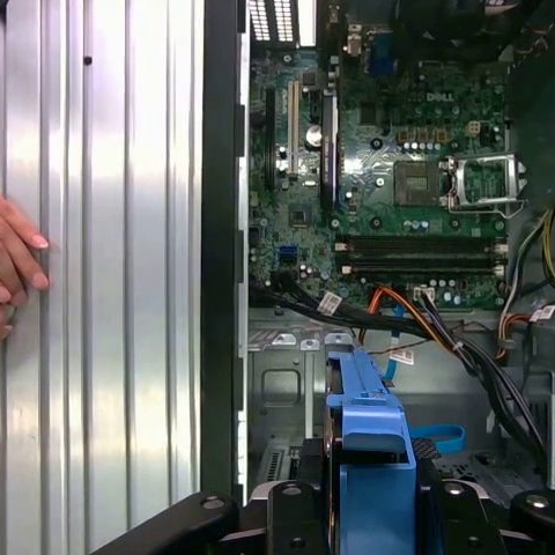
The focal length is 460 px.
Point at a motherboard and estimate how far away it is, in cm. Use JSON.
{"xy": [396, 222], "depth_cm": 43.5}
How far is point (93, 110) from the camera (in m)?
0.442
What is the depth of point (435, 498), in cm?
11.1
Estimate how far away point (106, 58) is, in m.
0.444
